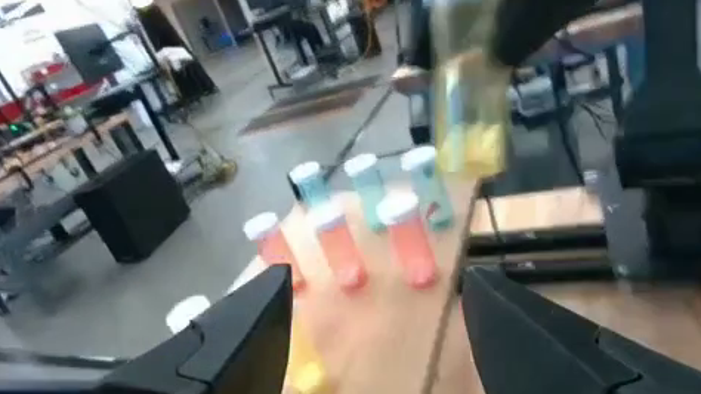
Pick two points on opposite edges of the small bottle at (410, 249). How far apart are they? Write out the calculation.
True size ≈ 6.5 cm
Edge pixels: (394, 193), (421, 287)
Size in the image = √((421 - 394)² + (287 - 193)²) = 98 px
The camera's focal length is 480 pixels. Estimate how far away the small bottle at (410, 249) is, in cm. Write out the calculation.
Depth = focal length × true size / size in the image = 480 × 6.5 / 98 = 31.8 cm
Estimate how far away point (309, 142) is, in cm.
381.4
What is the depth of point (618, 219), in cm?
48.4
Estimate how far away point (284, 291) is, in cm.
9.1
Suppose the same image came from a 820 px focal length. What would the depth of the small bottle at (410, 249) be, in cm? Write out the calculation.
Depth = focal length × true size / size in the image = 820 × 6.5 / 98 = 54.4 cm
